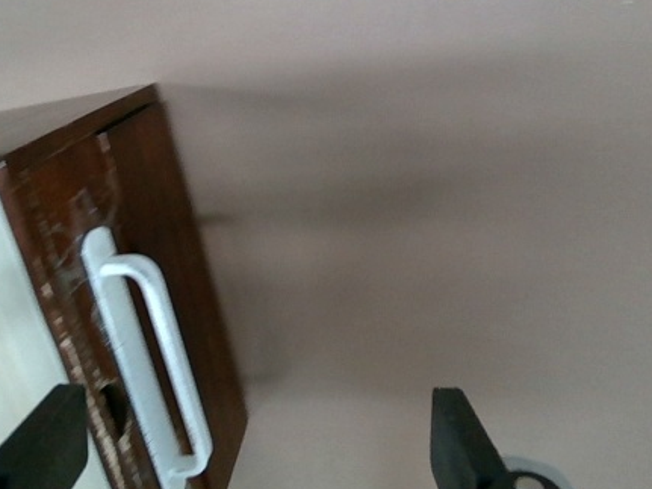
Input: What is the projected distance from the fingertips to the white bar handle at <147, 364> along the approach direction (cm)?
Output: 22.2 cm
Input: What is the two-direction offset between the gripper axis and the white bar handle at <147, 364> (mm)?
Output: 90 mm left, 112 mm down
